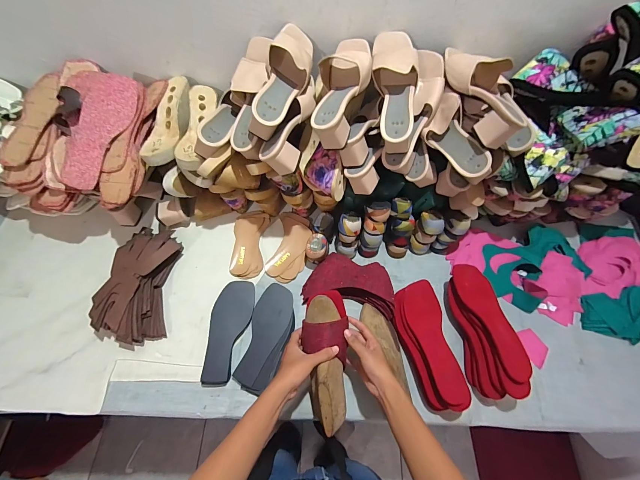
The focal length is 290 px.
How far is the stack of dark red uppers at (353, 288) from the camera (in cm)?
66.6
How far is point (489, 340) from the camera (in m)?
0.571
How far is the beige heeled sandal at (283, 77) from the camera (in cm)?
54.2
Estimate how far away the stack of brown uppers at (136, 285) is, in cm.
64.4
